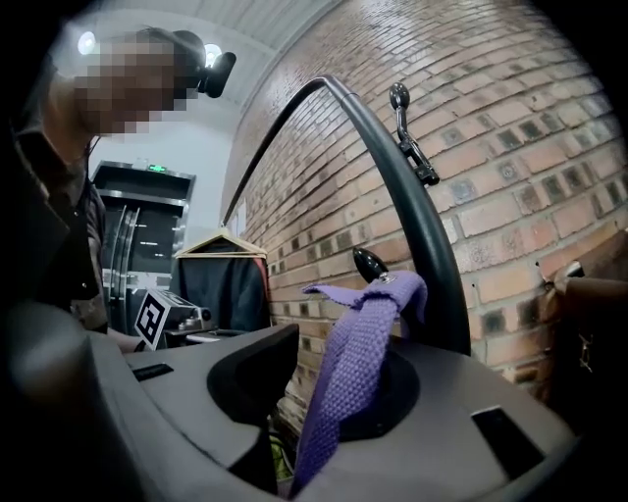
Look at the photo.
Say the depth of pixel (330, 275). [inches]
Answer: It's 16.9 in away.
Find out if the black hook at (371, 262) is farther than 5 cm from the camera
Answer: yes
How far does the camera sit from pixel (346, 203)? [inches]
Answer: That's 15.9 in.
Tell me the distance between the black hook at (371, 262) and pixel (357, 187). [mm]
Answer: The distance is about 330 mm.
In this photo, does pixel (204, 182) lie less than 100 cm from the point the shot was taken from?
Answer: no
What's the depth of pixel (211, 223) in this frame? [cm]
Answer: Its depth is about 210.7 cm.
